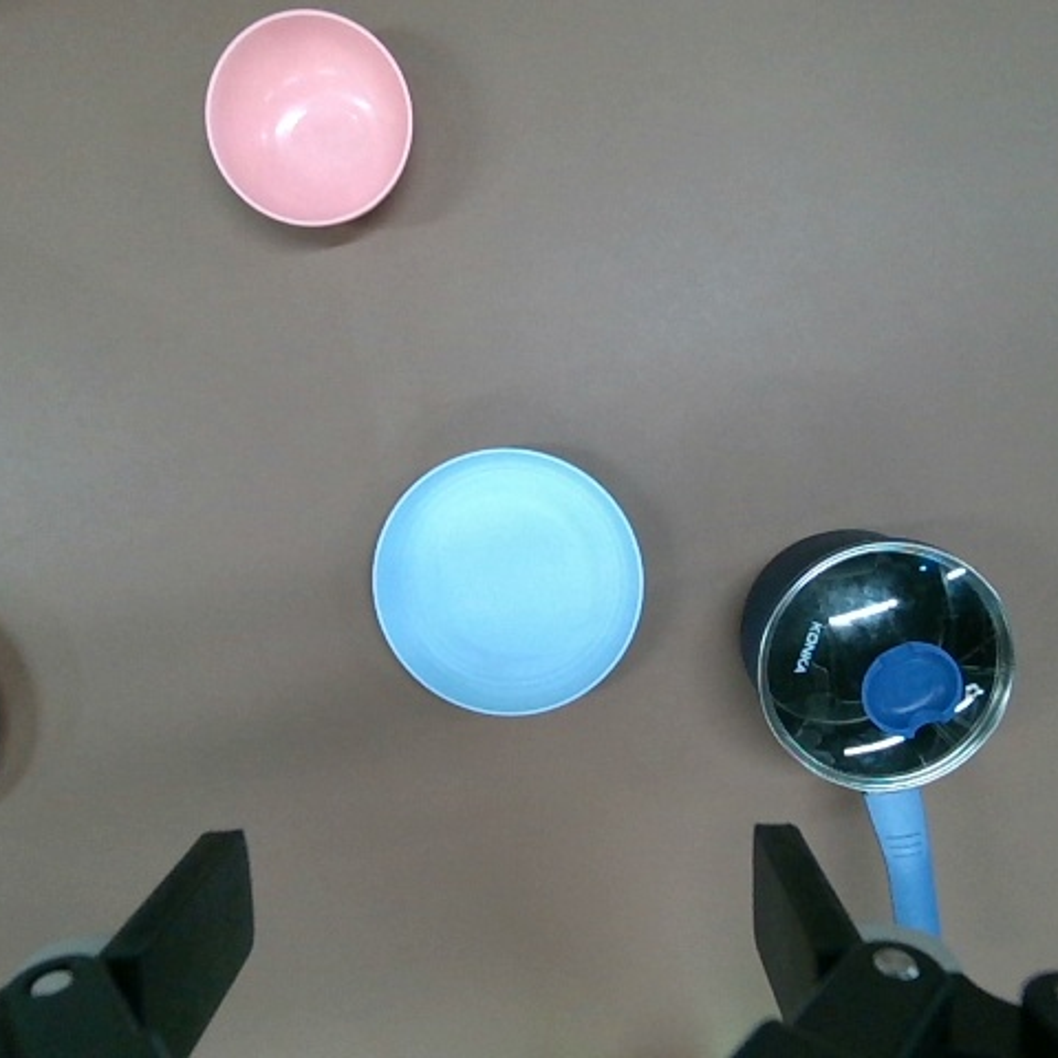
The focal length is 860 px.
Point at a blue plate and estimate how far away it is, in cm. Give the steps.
Position in the image: (510, 583)
Endpoints: (371, 581), (644, 581)
Span in pixels = 644 − 371 = 273 px
Real span ≈ 20.1 cm
Depth = focal length × real span ÷ span in pixels = 860 × 20.1 ÷ 273 = 63.3 cm
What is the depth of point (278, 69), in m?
0.56
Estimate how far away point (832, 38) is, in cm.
58.2
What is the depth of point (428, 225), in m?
0.61
